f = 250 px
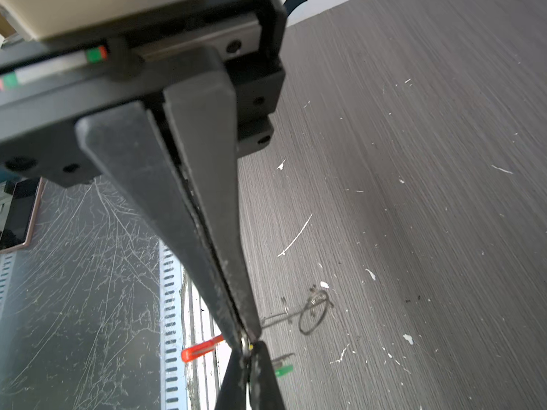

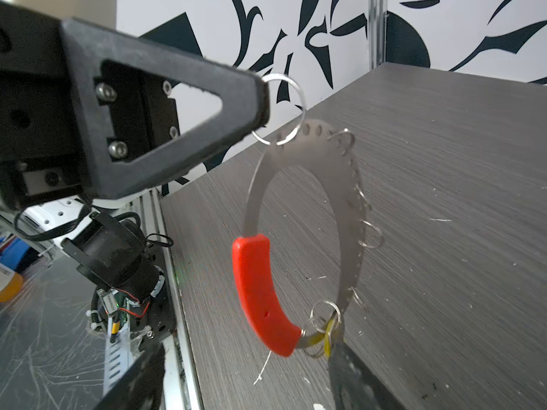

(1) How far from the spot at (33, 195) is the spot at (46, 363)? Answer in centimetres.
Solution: The estimated distance from the spot at (33, 195) to the spot at (46, 363) is 45.0 centimetres.
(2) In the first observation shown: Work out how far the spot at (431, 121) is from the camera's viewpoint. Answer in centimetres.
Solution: The distance between the lens and the spot at (431, 121) is 40.3 centimetres.
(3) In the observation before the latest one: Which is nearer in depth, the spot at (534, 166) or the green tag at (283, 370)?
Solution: Comparing the spot at (534, 166) and the green tag at (283, 370), the smaller distance from the camera belongs to the green tag at (283, 370).
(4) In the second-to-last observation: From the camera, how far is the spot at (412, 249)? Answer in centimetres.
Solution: The depth of the spot at (412, 249) is 33.6 centimetres.
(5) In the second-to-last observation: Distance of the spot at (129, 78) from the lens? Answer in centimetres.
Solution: By my estimate, the spot at (129, 78) is 6.5 centimetres from the camera.
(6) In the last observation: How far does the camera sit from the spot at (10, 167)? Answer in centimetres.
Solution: By my estimate, the spot at (10, 167) is 8.5 centimetres from the camera.
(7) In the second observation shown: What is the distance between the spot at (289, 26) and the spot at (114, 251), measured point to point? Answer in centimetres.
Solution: The actual distance between the spot at (289, 26) and the spot at (114, 251) is close to 62.1 centimetres.
